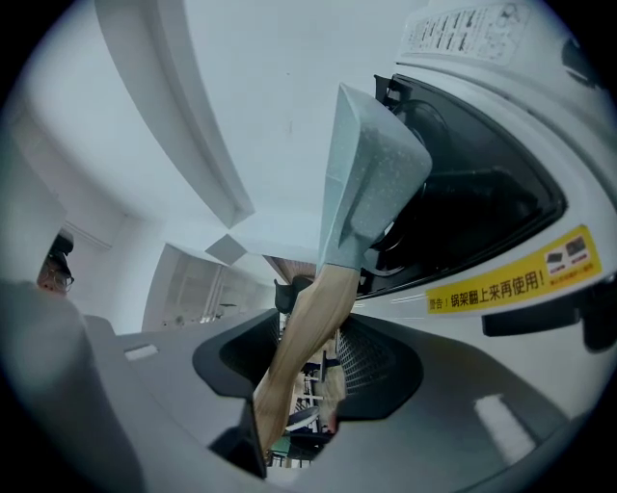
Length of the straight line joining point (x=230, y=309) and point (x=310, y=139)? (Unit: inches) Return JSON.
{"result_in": 199.4}
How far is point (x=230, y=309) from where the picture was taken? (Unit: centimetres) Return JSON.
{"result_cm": 409.3}
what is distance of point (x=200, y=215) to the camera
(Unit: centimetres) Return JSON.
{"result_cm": 82.3}
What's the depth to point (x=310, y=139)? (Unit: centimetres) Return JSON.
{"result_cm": 48.0}
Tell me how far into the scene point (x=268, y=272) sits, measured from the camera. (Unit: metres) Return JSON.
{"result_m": 2.836}
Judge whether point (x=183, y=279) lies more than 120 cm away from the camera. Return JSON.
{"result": true}
